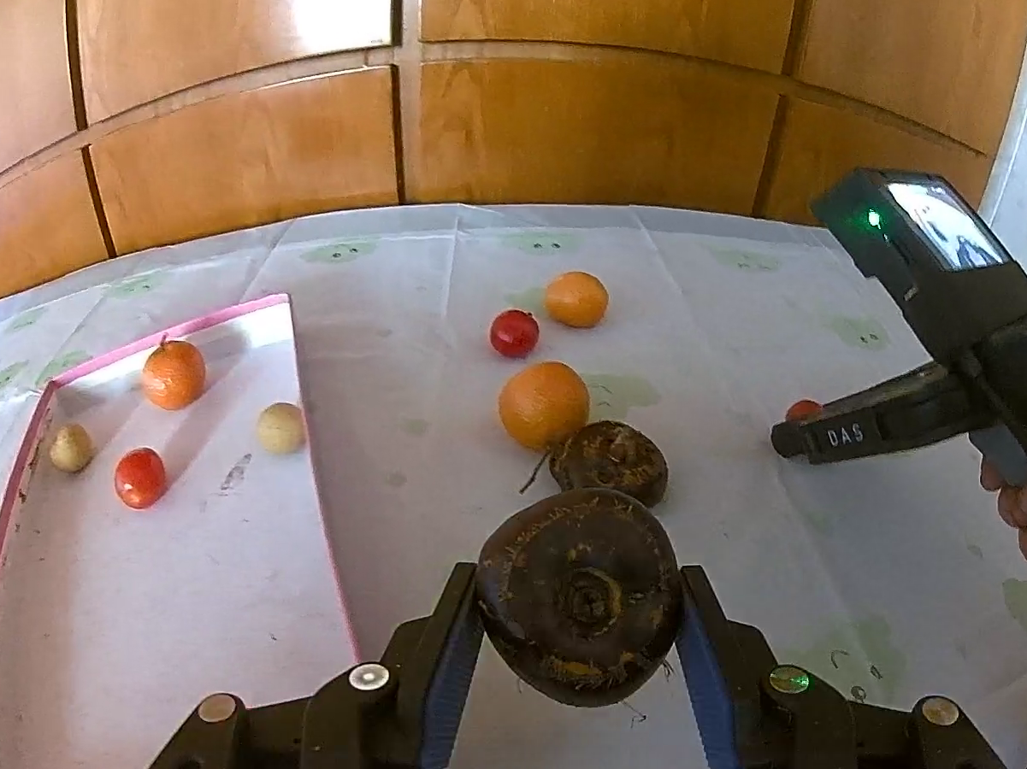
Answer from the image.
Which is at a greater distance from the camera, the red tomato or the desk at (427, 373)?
desk

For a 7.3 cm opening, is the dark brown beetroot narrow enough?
Yes

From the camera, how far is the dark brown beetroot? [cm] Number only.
9.9

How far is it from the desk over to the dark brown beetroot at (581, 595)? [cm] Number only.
20.9

